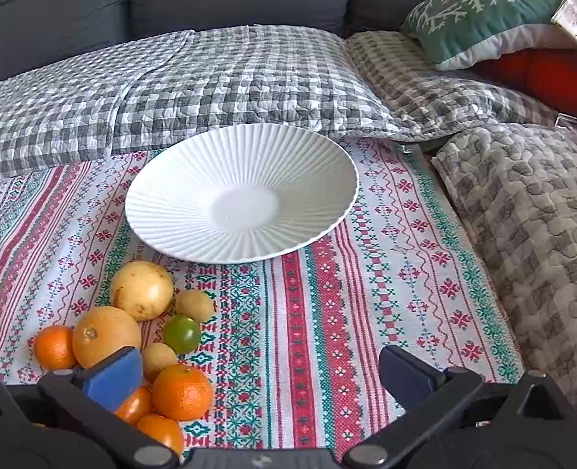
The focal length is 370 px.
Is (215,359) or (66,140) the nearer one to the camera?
(215,359)

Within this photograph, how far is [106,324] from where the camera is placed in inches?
8.62

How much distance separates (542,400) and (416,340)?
0.182 metres

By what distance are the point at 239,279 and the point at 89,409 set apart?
227 mm

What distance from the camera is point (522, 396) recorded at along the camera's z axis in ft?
0.215

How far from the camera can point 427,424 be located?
62 mm

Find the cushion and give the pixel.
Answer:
(494, 13)

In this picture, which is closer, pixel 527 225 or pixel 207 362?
pixel 207 362

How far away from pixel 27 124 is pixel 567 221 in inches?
26.85

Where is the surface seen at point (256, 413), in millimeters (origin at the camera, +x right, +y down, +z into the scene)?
(-19, 111, 208)

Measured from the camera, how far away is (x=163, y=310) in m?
0.263

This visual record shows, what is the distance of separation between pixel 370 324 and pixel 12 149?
53.9 centimetres

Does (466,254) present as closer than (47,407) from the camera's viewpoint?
No

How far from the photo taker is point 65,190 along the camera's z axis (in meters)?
0.397

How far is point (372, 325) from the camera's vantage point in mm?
255

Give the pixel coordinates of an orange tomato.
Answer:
[135, 406]

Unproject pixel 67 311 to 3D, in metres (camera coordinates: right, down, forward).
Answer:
(-0.190, 0.064, 0.269)

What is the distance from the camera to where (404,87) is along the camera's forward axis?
48.3 cm

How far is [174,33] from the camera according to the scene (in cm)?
75.7
